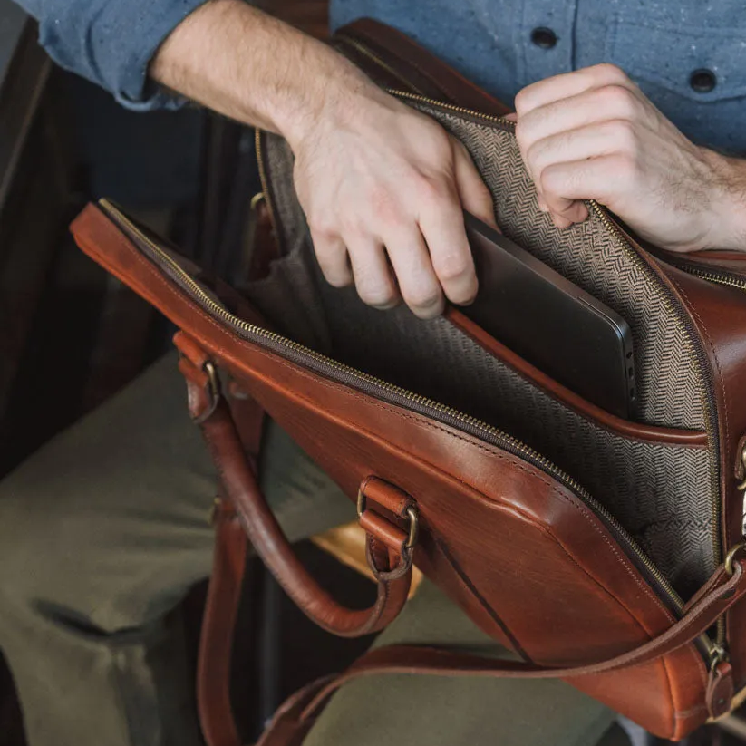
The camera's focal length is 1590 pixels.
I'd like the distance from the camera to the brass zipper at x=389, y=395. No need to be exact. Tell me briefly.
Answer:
I'd say 31 inches.
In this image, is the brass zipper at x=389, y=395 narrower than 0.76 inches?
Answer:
Yes.
